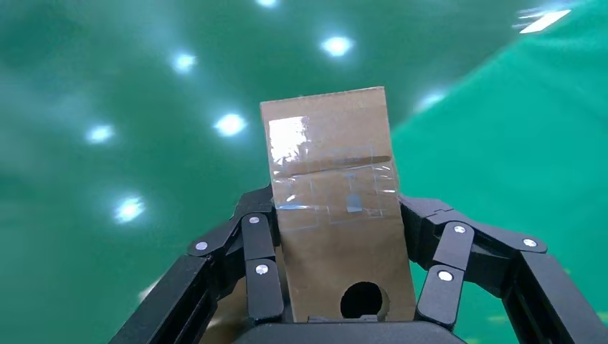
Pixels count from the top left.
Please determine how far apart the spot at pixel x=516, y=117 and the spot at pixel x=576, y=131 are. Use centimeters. 9.1 centimeters.
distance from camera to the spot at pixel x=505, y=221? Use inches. 19.7 inches.
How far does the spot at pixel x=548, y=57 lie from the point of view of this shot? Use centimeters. 56.4 centimeters.
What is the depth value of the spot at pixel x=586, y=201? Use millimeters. 484 millimeters.
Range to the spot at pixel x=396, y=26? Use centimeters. 67.0 centimeters.
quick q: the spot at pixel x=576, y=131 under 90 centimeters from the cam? Yes.
